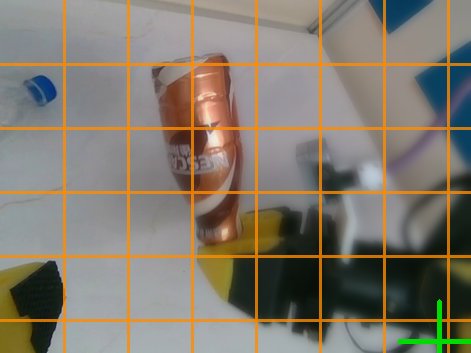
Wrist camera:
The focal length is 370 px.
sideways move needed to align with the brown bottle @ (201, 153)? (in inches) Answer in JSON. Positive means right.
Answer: {"right_in": -0.9}
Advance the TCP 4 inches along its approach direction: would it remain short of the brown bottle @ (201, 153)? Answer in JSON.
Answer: {"value": true}
